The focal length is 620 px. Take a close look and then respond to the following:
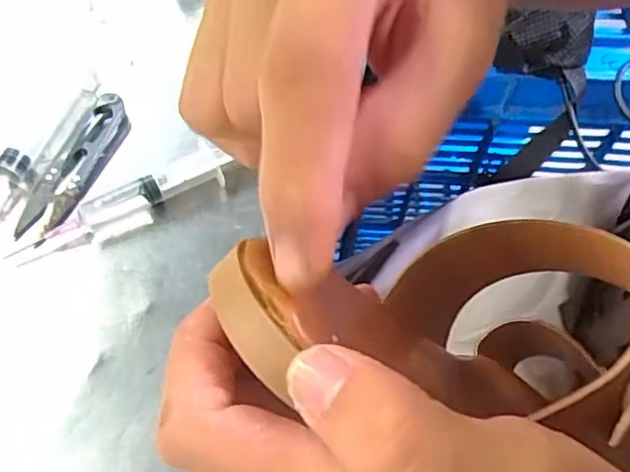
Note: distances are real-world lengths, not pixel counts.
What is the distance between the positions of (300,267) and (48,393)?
0.21 meters

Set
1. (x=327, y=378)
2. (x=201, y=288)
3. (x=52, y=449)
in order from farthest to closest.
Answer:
(x=201, y=288) > (x=52, y=449) > (x=327, y=378)

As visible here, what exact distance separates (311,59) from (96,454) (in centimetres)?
22.8

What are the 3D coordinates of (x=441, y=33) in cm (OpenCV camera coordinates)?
(3.2, -5.1, 15.7)

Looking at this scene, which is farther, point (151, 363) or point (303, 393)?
point (151, 363)

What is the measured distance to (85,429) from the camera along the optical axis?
285mm

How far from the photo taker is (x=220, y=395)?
0.15 m

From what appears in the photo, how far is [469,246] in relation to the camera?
0.750ft

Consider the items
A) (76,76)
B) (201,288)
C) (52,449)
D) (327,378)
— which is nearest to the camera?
(327,378)

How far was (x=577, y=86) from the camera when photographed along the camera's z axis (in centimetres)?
52.7

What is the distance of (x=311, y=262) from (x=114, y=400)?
196mm

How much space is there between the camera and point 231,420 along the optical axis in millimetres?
141

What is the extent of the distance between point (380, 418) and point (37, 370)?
0.775 feet

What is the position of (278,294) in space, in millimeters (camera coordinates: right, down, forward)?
(-9, 14, 148)

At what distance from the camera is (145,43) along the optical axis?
41.4 cm

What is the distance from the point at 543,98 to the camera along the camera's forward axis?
1.890 feet

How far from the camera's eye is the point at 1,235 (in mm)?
333

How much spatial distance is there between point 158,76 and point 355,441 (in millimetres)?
333

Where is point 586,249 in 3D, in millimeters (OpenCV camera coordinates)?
(96, 5, 222)

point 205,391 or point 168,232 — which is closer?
point 205,391

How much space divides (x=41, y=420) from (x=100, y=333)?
0.05 m

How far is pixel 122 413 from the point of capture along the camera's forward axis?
29.0 centimetres

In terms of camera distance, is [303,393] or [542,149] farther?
[542,149]
